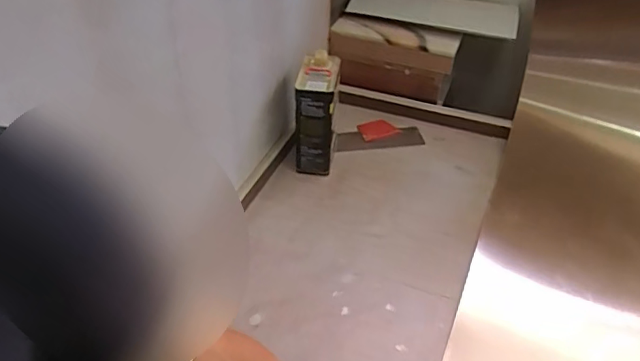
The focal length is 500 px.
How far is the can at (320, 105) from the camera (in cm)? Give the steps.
Edges: (320, 49), (308, 174)
True size: about 30.0 cm
Apparent size = sqrt((320 - 308)^2 + (174 - 49)^2) = 126 px
Depth = focal length * true size / apparent size = 500 * 30.0 / 126 = 119.0 cm
